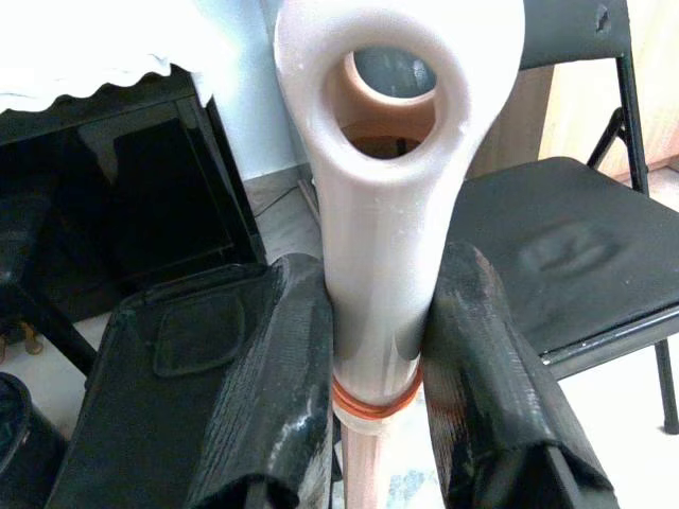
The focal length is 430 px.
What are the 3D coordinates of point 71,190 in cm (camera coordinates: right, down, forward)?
(-52.9, -12.2, 85.2)

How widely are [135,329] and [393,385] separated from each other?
881 mm

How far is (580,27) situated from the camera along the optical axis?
616 mm

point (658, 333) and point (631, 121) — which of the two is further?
point (631, 121)

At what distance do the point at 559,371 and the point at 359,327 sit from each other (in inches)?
19.23

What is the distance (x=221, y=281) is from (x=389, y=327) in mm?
884

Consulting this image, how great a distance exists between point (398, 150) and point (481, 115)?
0.016 metres

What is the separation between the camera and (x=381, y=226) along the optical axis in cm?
6.5

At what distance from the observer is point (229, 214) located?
92.3 centimetres

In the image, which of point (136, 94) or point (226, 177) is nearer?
point (136, 94)

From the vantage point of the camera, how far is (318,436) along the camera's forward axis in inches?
2.29

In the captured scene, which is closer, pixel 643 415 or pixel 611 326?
pixel 611 326

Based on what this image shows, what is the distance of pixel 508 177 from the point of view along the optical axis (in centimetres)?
78.6

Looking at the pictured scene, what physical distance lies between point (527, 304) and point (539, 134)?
0.637 meters

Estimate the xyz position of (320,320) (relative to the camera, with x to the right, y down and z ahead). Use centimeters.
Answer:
(-0.3, 1.2, 7.4)

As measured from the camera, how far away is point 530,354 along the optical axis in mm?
63

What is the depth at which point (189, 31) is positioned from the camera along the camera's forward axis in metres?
0.564

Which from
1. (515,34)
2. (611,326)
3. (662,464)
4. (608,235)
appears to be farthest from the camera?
(662,464)

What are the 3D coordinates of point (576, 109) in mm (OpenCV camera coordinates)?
(553, -335, 1011)

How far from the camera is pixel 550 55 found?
62.7 centimetres

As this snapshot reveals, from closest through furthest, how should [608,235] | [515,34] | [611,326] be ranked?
[515,34]
[611,326]
[608,235]

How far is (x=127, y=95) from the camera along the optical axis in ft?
1.992

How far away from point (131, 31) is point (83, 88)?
102 millimetres
